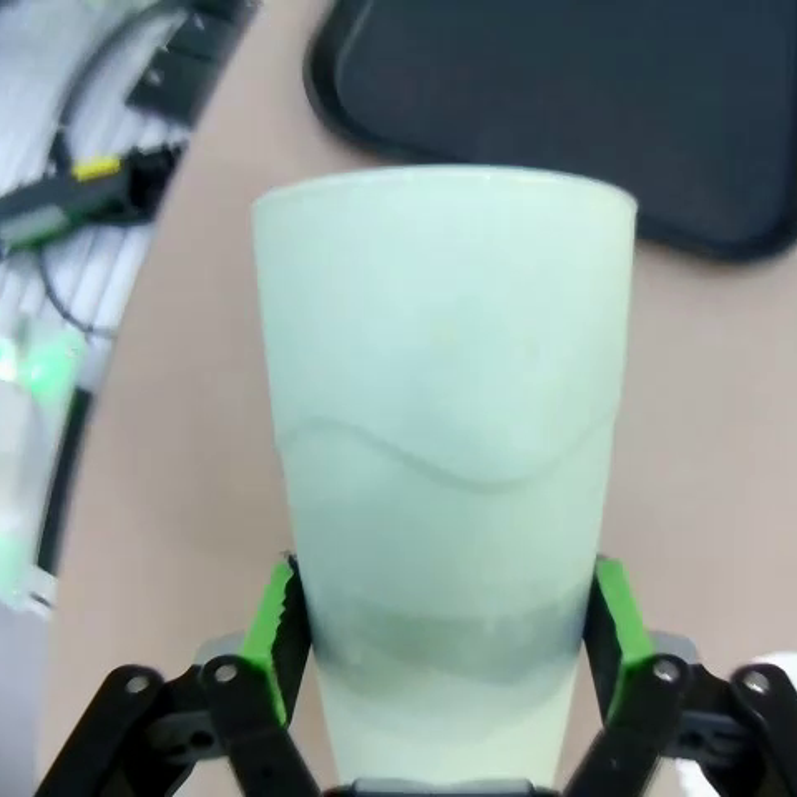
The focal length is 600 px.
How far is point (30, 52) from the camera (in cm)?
43.8
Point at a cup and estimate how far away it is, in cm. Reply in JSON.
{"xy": [447, 303], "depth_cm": 8.9}
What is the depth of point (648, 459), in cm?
25.8
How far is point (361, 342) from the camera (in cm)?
9.4
